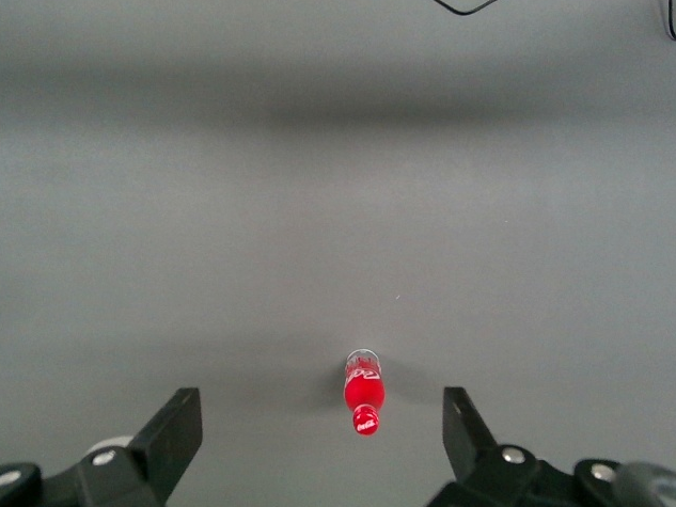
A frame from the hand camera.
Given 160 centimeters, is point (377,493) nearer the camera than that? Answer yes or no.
Yes.
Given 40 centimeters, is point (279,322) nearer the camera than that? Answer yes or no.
No.
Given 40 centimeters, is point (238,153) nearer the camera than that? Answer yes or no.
No.
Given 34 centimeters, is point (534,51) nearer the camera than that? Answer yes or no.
No.
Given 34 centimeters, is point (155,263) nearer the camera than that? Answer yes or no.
No.
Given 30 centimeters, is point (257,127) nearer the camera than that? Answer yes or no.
No.
